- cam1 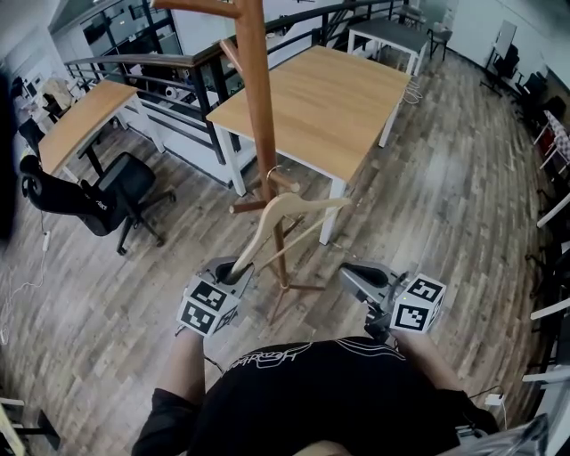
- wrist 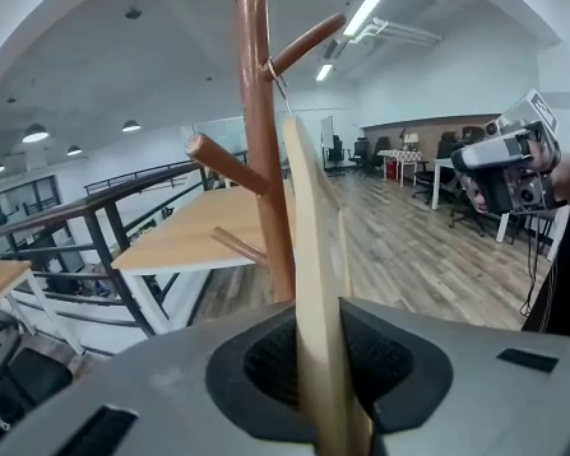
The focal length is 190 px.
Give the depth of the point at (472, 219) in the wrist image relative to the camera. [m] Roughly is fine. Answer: 1.8 m.
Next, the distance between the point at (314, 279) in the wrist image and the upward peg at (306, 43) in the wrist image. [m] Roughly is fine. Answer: 0.2 m.
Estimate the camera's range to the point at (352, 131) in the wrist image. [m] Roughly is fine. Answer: 5.2 m.
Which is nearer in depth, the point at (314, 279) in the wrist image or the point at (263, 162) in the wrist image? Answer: The point at (314, 279) in the wrist image.
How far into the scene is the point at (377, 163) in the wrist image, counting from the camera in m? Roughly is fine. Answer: 4.5 m.
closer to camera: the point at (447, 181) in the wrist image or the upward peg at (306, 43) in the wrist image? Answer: The upward peg at (306, 43) in the wrist image.
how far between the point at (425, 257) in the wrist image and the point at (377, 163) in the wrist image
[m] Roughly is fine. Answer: 3.8 m.
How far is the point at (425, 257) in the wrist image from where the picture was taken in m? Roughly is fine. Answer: 1.5 m.
